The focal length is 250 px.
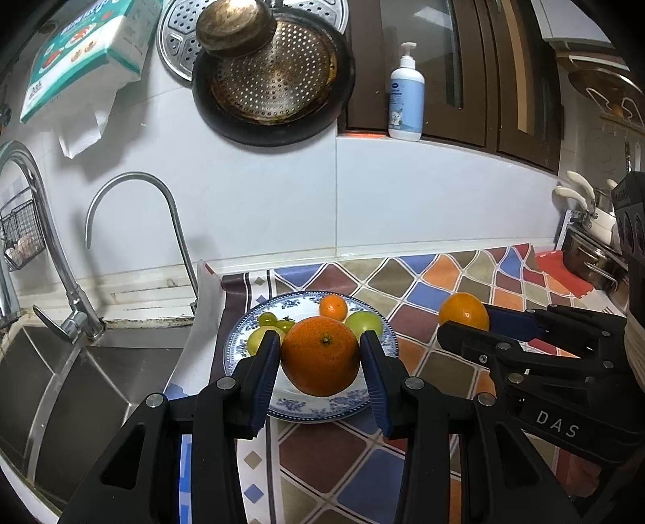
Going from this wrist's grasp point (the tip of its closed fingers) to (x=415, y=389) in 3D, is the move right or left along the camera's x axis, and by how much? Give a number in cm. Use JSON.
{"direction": "right", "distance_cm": 3.2}

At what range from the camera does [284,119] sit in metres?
0.272

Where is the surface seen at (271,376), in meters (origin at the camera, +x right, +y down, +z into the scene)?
(-0.020, 0.043, 0.096)

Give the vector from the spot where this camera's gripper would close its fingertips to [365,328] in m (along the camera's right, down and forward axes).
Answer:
(0.054, 0.029, 0.152)

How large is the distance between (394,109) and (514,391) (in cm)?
41.5

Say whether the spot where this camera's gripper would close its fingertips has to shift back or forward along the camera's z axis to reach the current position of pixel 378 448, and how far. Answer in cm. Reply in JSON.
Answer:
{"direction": "forward", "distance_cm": 5.9}

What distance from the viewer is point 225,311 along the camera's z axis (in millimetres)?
366

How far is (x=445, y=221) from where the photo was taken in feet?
1.408

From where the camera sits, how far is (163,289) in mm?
392

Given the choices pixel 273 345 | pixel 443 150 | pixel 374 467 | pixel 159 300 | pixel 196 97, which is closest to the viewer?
pixel 273 345

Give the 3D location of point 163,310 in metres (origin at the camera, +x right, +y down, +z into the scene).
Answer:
(-0.279, 0.066, 0.377)

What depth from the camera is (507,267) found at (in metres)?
0.453

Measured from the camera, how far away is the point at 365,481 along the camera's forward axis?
0.161 metres

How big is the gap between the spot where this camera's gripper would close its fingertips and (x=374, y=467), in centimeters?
15.7

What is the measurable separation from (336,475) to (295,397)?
9.7 cm

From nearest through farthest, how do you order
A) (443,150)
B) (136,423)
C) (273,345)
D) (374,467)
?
(136,423)
(273,345)
(374,467)
(443,150)

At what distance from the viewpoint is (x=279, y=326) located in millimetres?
313

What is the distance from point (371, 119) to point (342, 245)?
0.786 feet

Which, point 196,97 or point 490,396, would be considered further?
point 196,97

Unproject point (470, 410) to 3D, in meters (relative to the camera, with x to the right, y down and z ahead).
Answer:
(0.051, 0.046, 0.063)

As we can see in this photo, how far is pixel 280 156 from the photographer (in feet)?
1.087

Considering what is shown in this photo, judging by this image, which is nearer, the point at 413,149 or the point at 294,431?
the point at 294,431

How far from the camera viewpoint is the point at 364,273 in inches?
16.51

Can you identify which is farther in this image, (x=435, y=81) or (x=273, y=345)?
(x=435, y=81)

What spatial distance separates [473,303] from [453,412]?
93 millimetres

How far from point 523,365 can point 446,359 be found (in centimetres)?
23.0

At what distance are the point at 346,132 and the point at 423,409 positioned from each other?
16.62 inches
